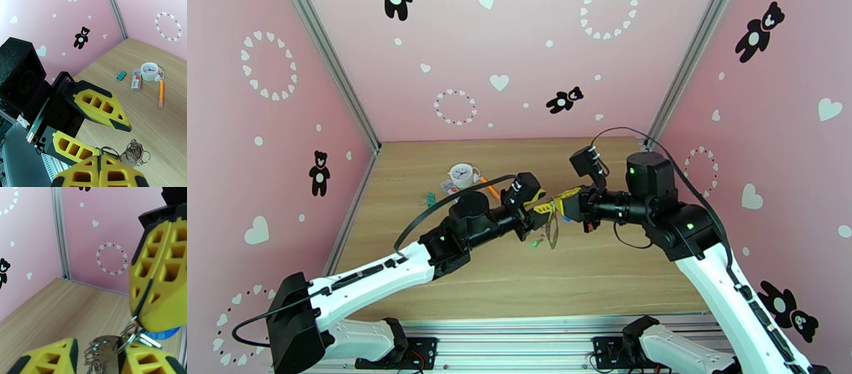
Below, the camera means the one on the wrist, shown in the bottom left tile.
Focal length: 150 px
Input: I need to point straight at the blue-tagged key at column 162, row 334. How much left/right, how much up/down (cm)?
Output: For the TCP to aim directly at the blue-tagged key at column 162, row 334, the required in-plane correction is 4.2 cm to the right and 0.9 cm up.
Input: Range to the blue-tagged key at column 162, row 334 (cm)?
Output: From the viewpoint of this photo, the blue-tagged key at column 162, row 334 is 8.3 cm away.
